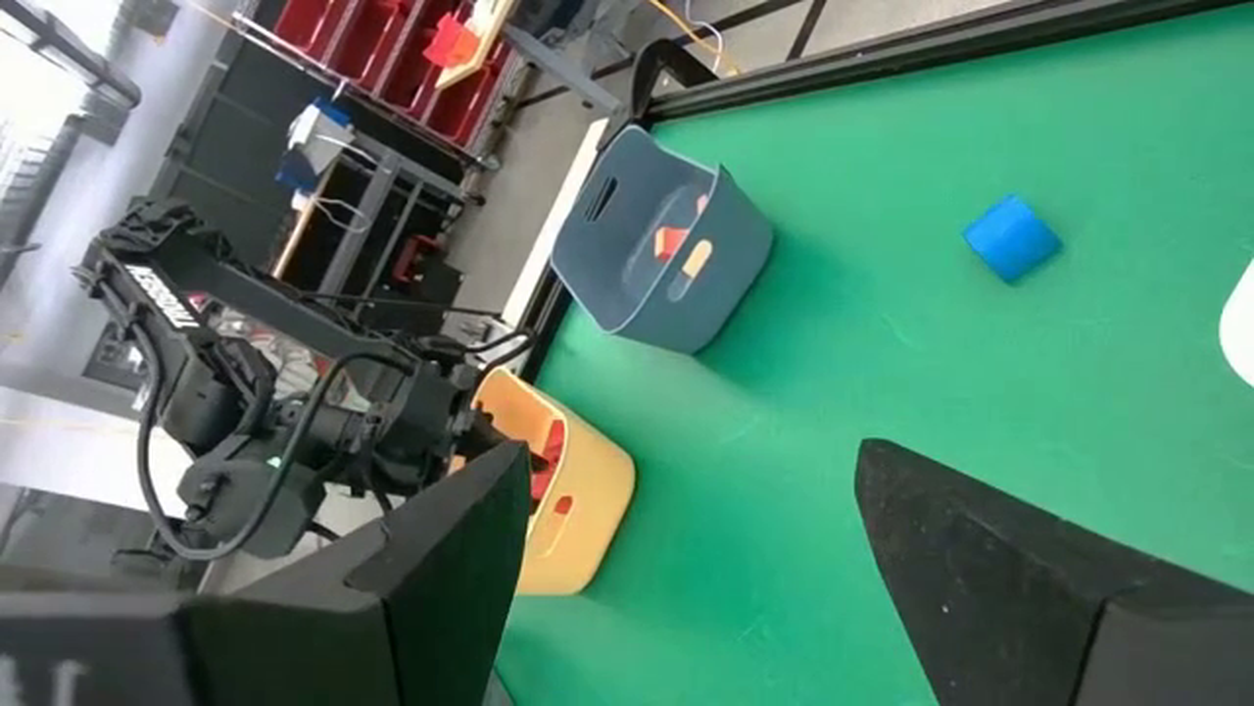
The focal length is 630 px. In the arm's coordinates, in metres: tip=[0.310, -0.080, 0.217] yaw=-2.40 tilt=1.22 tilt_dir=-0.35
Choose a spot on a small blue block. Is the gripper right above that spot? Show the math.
Small blue block: at (1012, 238)
Spot straight below the gripper: (1160, 639)
Offset right in the picture: about 0.018 m (measured in the arm's xy plane; from this camera angle, the point appears left of the landing spot)
Offset up in the picture: about 0.176 m
Picture right, in the arm's axes = (cos(yaw), sin(yaw)) = (cos(-2.40), sin(-2.40)) = (-0.737, -0.675)
Picture up, in the arm's axes = (-sin(yaw), cos(yaw)) = (0.675, -0.737)
Move = offset right * picture right + offset up * picture up = 0.018 * (-0.737, -0.675) + 0.176 * (0.675, -0.737) = (0.106, -0.142) m
Goal = tip + move = (0.310, -0.080) + (0.106, -0.142) = (0.416, -0.222) m
Distance to move = sqrt(0.106^2 + (-0.142)^2) = 0.177 m
Lined up (within 0.02 m)? 0.177 >= 0.02, so no
